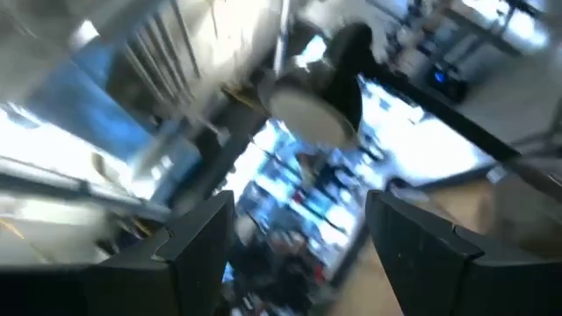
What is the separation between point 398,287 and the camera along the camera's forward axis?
8.6 cm

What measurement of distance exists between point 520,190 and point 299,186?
3.436m

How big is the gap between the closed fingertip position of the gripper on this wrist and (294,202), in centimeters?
367.0

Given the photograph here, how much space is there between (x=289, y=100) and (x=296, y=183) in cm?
348.6

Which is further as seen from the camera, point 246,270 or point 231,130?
point 231,130

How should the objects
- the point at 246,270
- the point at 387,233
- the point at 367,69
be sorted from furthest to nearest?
the point at 246,270, the point at 367,69, the point at 387,233

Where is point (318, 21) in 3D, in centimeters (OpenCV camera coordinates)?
(47.9, -167.8, 346.0)

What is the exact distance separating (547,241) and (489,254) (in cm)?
32.2

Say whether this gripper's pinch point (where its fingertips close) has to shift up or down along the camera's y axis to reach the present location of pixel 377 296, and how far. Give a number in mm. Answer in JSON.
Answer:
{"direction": "down", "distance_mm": 240}

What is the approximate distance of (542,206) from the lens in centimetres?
30.0

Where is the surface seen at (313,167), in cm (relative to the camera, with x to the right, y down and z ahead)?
(45.0, 10.9, 378.6)

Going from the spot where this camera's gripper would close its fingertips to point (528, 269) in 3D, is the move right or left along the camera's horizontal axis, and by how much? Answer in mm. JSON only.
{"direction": "right", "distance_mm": 32}

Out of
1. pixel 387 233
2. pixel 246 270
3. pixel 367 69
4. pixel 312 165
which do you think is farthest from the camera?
pixel 312 165

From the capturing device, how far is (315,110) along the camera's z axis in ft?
0.964

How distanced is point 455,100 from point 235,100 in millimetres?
2863

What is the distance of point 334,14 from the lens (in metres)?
3.427

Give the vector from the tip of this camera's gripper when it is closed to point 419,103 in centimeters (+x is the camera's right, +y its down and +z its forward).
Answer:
(15.5, -8.5, 22.6)

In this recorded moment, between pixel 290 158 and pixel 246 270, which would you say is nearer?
pixel 246 270

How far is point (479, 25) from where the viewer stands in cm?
303.0

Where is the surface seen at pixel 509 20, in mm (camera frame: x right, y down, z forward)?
(2366, -1419, 2890)

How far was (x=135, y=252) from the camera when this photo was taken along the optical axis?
0.061 meters

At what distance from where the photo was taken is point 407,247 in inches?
3.17

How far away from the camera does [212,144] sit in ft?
13.144

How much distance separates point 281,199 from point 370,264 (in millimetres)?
3126

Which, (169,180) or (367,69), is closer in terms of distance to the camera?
(367,69)

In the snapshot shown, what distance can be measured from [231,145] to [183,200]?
0.994 metres

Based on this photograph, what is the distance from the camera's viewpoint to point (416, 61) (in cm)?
348.9
